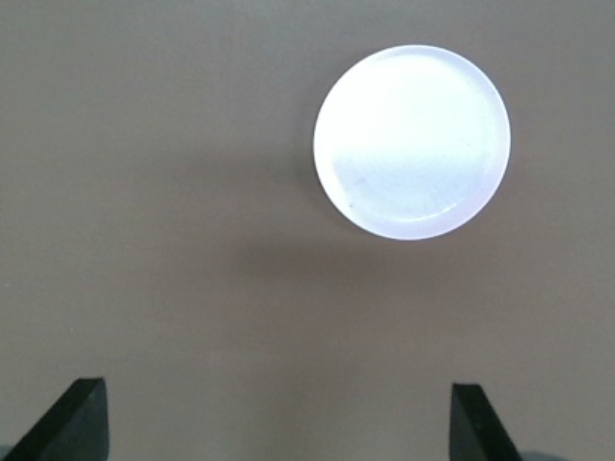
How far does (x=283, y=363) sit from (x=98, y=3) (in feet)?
1.31

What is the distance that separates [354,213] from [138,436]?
0.34 m

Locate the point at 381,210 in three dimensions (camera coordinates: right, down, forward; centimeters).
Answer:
(7.3, -2.0, 57.6)

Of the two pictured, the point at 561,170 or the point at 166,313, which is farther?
the point at 166,313

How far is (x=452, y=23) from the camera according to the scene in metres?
0.53

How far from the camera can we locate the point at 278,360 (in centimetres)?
63.0

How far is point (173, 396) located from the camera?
644mm

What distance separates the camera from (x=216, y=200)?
22.83 inches

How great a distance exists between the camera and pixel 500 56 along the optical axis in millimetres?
535

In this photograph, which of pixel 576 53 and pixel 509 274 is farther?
pixel 509 274

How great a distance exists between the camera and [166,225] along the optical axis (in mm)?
588

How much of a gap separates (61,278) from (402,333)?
0.36 m

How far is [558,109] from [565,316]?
0.22m

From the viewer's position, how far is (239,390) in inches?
25.25

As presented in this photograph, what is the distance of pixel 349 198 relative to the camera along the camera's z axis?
57.1 centimetres

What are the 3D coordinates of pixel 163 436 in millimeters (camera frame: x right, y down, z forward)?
(-156, 223, 659)

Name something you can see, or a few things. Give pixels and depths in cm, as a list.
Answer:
- white plate (411, 141): 55.7 cm

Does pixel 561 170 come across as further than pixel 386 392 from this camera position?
No
